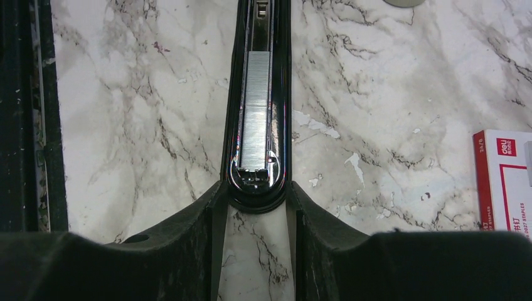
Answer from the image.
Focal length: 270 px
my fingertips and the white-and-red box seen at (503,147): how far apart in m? Approximately 0.139 m
